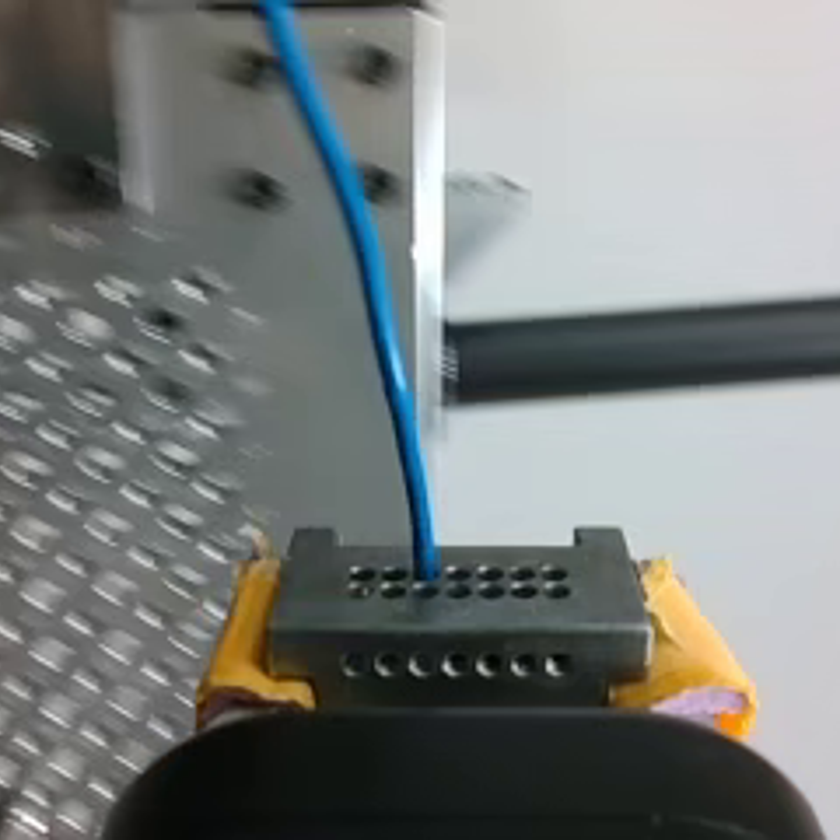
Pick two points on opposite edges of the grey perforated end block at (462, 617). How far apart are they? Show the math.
Physical size ≈ 3.9 cm
Opposite edges: (274, 617), (645, 617)
Size in pixels = 645 - 274 = 371 px
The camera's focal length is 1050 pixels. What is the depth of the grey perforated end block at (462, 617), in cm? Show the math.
Depth = focal length × physical size / size in pixels = 1050 × 3.9 / 371 = 11.0 cm
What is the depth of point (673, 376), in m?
0.34
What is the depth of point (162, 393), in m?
0.29
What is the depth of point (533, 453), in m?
0.35
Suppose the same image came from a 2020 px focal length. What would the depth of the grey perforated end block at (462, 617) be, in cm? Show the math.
Depth = focal length × physical size / size in pixels = 2020 × 3.9 / 371 = 21.2 cm
